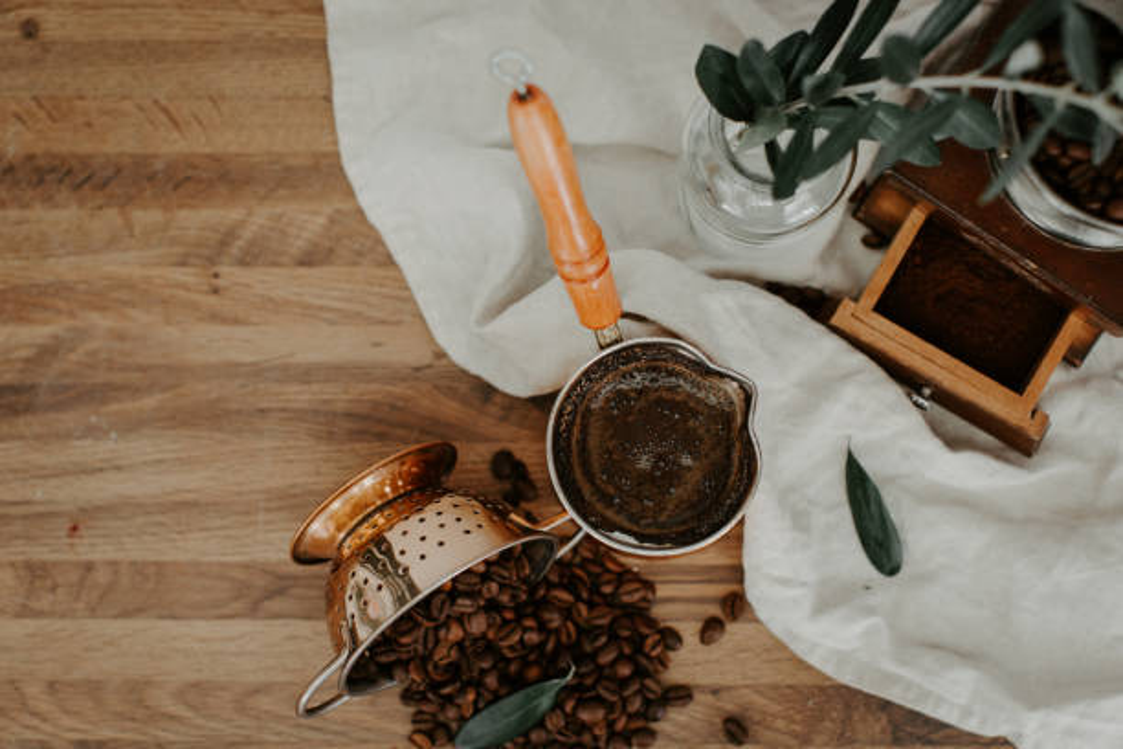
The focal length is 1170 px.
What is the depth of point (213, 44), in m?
0.537
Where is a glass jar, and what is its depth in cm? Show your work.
Position in the image: (744, 188)
Opposite edges: (679, 162), (819, 217)
Size in the image = sqrt((819 - 679)^2 + (217 - 162)^2) = 150 px
Actual size ≈ 6.1 cm
Distance from the camera = focal length * actual size / size in the image = 1170 * 6.1 / 150 = 47.6 cm
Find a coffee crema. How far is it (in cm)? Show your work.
Position in the image: (654, 447)
Opposite edges: (580, 377), (731, 516)
Size in the image = sqrt((731 - 580)^2 + (516 - 377)^2) = 205 px
Actual size ≈ 8.8 cm
Distance from the camera = focal length * actual size / size in the image = 1170 * 8.8 / 205 = 50.2 cm
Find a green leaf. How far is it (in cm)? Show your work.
Position in the image: (872, 518)
Opposite edges: (846, 448), (892, 575)
Size in the image = sqrt((892 - 846)^2 + (575 - 448)^2) = 135 px
Actual size ≈ 5.7 cm
Distance from the camera = focal length * actual size / size in the image = 1170 * 5.7 / 135 = 49.4 cm
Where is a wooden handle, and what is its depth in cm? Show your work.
Position in the image: (564, 208)
Opposite edges: (527, 87), (604, 327)
Size in the image = sqrt((604 - 527)^2 + (327 - 87)^2) = 252 px
Actual size ≈ 8.6 cm
Distance from the camera = focal length * actual size / size in the image = 1170 * 8.6 / 252 = 39.9 cm
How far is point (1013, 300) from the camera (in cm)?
48.4
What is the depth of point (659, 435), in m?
0.507
